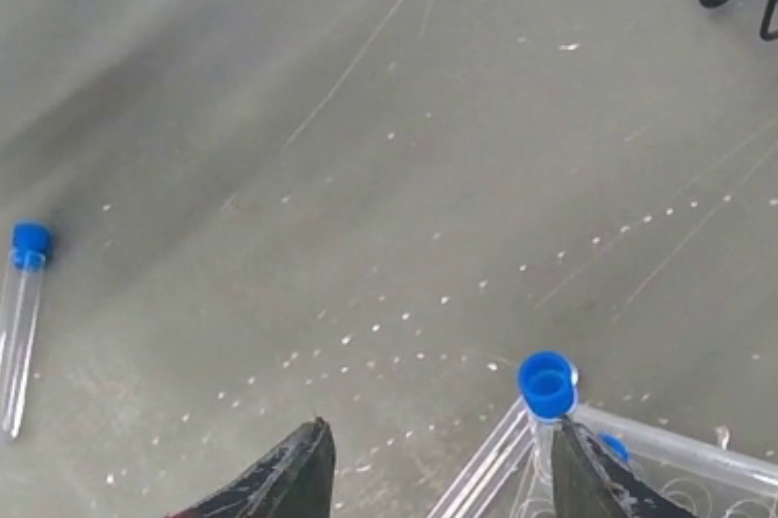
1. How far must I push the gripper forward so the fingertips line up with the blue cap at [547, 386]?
About 0.035 m.
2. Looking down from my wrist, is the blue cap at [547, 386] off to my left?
nope
